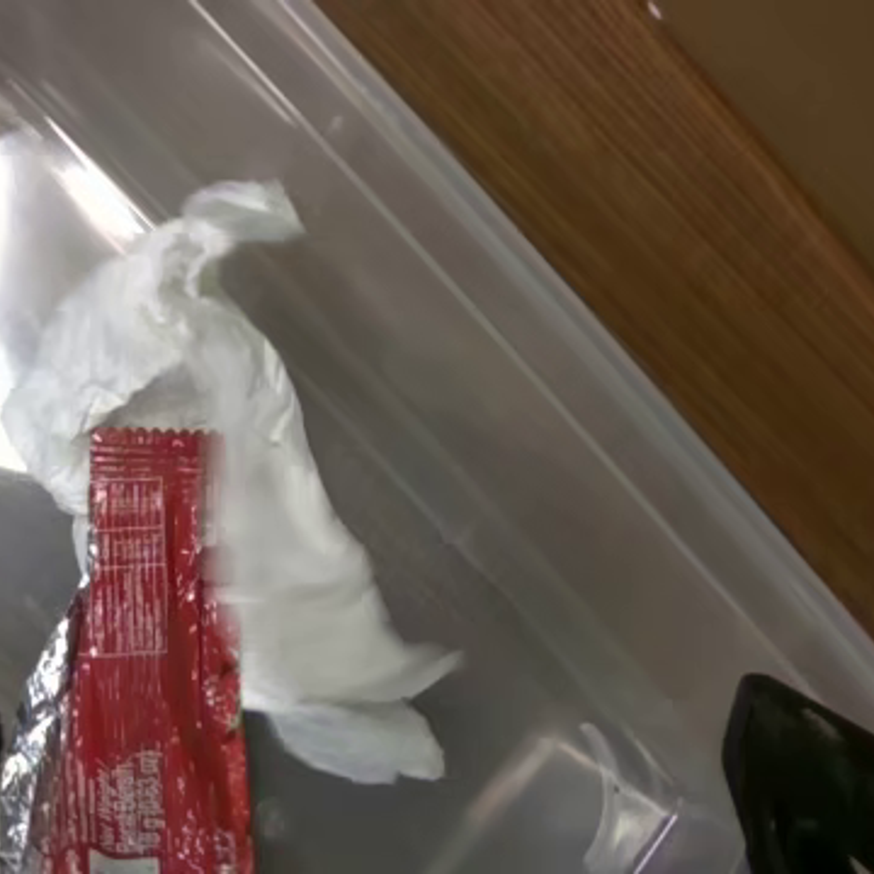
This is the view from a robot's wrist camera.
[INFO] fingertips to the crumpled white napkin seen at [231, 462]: 8.3 centimetres
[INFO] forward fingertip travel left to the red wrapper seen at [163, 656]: 5.7 centimetres
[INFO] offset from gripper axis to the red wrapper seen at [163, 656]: Left by 4.1 centimetres, down by 4.1 centimetres
